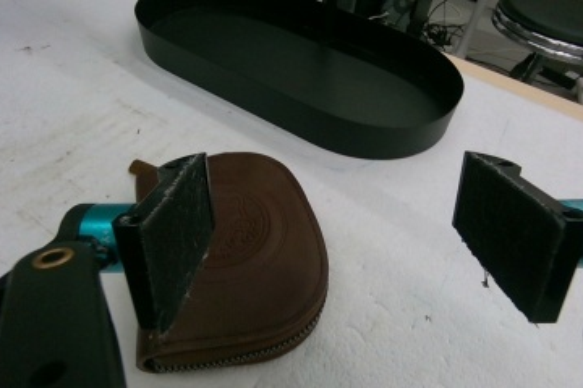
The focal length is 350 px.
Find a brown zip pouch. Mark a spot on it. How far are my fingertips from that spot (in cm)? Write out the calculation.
Where the fingertips would meet: pixel (333, 214), depth ≈ 11.2 cm
Brown zip pouch: pixel (246, 317), depth ≈ 13.8 cm
Forward = object depth − fingertip depth = 13.8 − 11.2 = 2.6 cm
Right of the fingertips ≈ -3.2 cm
Down from the fingertips ≈ 4.2 cm
Distance = √(forward² + right² + down²) = √(2.6² + (-3.2)² + 4.2²) = 5.9 cm
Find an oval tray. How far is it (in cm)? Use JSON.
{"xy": [345, 81], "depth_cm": 31.1}
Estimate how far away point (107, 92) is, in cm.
26.6
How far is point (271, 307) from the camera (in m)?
0.14
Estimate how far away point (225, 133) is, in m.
0.25
